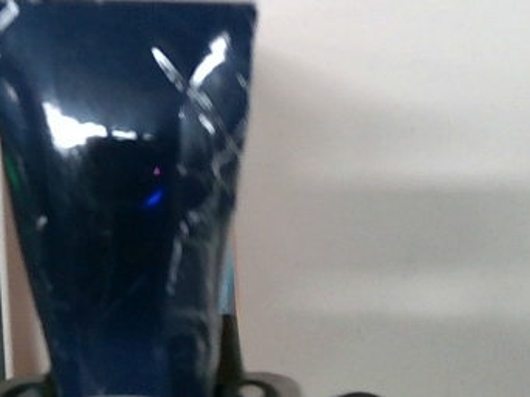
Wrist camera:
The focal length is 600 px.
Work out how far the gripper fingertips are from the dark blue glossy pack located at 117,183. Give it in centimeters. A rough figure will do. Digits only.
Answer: 9
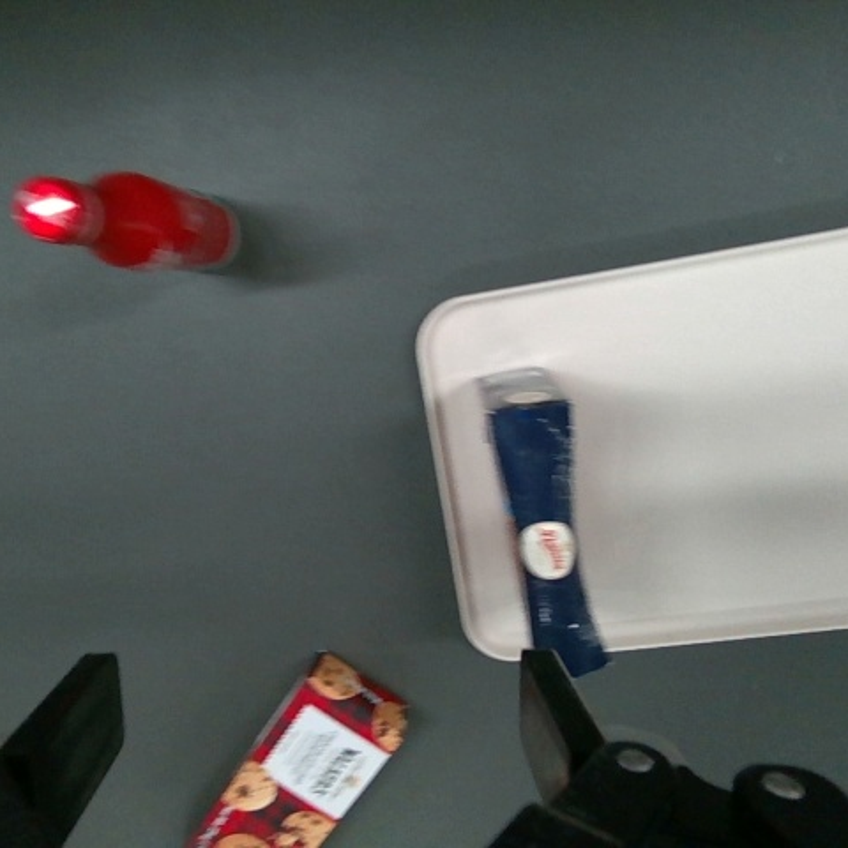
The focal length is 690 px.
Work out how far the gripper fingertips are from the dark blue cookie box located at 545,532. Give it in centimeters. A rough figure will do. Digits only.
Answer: 23
